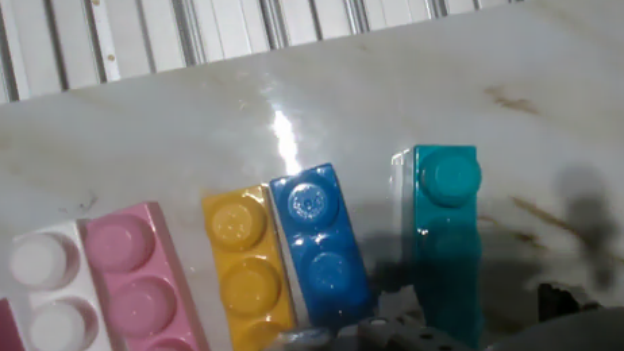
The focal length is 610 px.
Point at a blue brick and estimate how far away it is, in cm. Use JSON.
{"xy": [307, 195], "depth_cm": 27.9}
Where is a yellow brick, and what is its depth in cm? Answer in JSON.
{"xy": [238, 218], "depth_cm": 28.7}
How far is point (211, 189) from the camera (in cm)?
32.3
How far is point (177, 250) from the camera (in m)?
0.32
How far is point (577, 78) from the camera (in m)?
0.35
